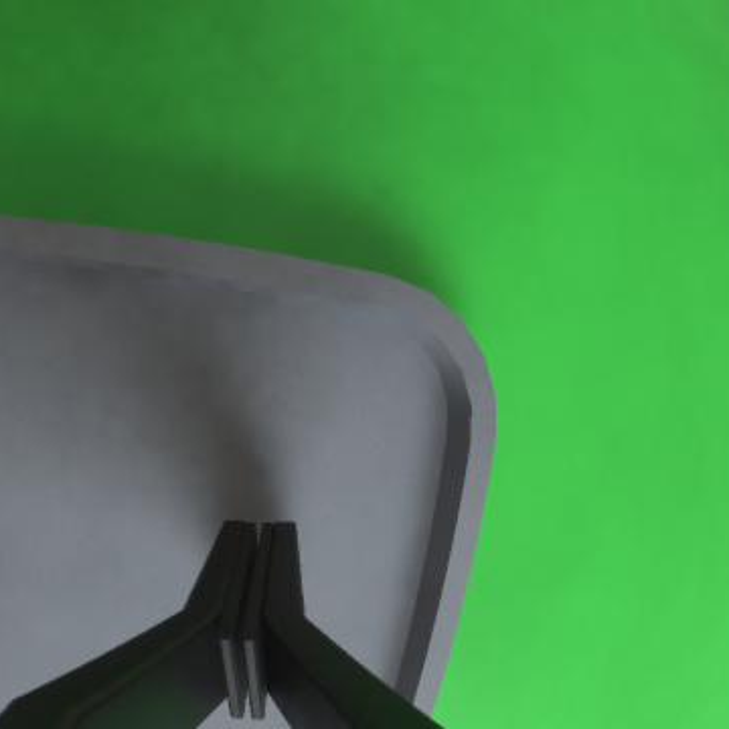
Gripper needs to go left or right to reach the tray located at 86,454? Tell me briefly.
=> Left, judging by the image.
Robot, how far up or down in your own frame do you need to shift to line up with point 284,353? No need to be exact. Tell me briefly.
=> About 4 centimeters up.
Looking at this wrist-camera photo, should the end effector go up or down to be pointed right at the tray? Tell me briefly.
=> Up, toward the tray.
